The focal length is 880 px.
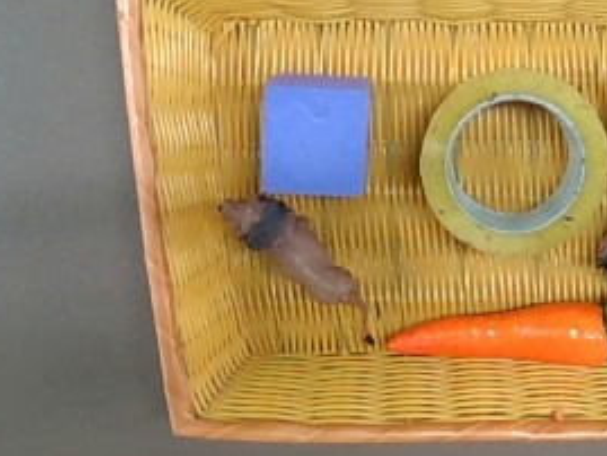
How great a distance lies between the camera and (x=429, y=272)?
22.14 inches

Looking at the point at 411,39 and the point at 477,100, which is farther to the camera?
the point at 411,39

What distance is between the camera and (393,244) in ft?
1.847

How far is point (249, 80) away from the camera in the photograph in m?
0.555

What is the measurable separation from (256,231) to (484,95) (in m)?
0.153

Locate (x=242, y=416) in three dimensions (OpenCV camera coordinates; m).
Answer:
(-0.036, 0.115, 0.544)

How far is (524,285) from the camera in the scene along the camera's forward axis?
0.553 metres

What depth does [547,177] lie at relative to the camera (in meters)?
0.538

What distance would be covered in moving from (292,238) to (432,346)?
0.119 m

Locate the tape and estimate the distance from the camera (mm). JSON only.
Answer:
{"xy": [434, 163], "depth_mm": 513}

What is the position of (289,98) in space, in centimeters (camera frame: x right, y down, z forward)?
(-0.6, -7.2, 49.9)

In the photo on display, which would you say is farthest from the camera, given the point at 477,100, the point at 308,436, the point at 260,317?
the point at 260,317

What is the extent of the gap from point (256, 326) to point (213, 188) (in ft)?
0.310

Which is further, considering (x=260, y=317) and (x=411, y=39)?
(x=260, y=317)

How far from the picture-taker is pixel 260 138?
558mm

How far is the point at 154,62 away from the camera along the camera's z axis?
20.27 inches

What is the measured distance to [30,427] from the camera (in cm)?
62.7

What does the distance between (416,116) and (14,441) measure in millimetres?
353
